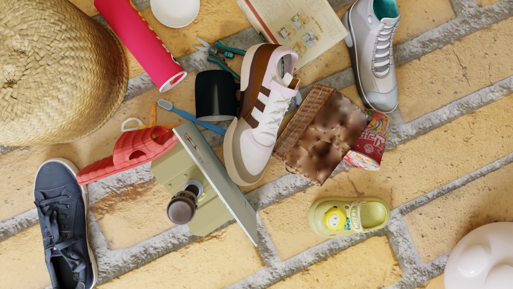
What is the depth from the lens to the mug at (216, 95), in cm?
77.2
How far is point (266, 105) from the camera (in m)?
0.67
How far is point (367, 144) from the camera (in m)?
0.75
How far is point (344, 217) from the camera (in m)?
0.77
